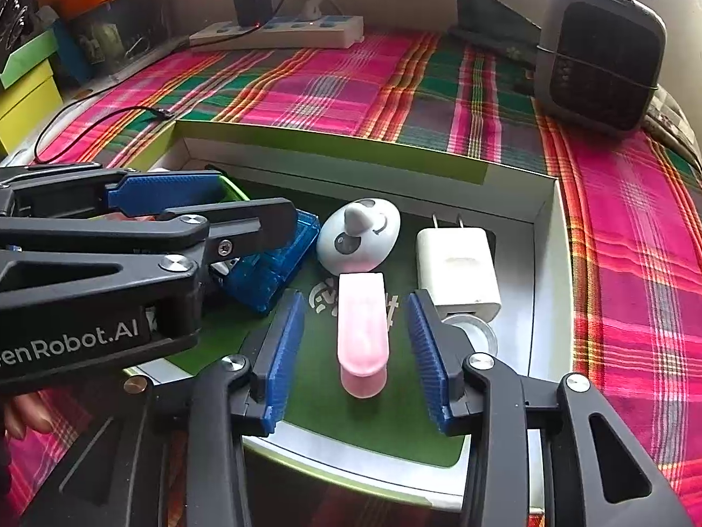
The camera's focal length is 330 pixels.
How wide is the pink clip near (363, 334), for grasping purposes? 17mm
the depth at the pink clip near (363, 334)? 110mm
